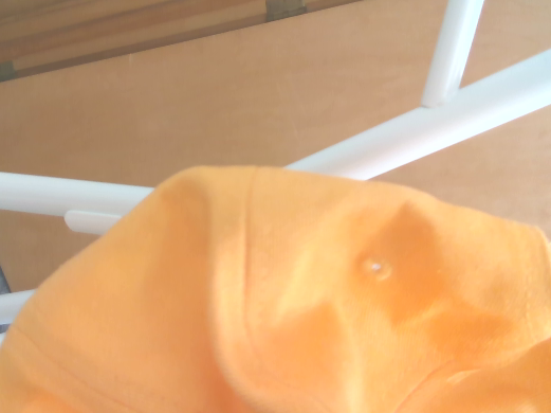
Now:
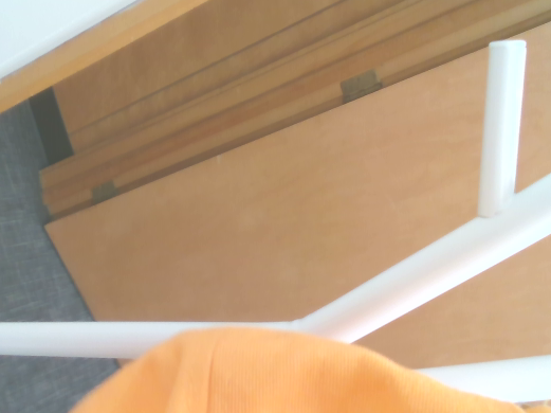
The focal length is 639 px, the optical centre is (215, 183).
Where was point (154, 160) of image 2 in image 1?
[61, 48]
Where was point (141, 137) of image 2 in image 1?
[49, 20]
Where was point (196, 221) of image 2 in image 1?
[97, 119]
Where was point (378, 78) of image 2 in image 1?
[303, 3]
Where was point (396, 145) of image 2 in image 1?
[308, 73]
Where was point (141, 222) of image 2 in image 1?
[38, 111]
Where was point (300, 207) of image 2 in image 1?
[206, 120]
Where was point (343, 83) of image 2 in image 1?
[268, 0]
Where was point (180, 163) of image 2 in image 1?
[88, 55]
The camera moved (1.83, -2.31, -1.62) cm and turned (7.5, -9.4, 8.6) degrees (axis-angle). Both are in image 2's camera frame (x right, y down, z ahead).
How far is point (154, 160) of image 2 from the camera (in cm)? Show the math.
Same point in image 1: (61, 48)
Lens distortion: small
Corrected for the turn = (61, 48) rotated by (-7.5, 9.4, -8.6) degrees = (159, 151)
Parallax in y = 151 - 160 = -9 px, too small to triangulate
Depth ≈ 185.3 cm
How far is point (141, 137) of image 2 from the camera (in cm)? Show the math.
Same point in image 1: (49, 20)
Lens distortion: small
Corrected for the turn = (49, 20) rotated by (-7.5, 9.4, -8.6) degrees = (144, 128)
Parallax in y = 128 - 137 = -9 px, too small to triangulate
Depth ≈ 186.6 cm
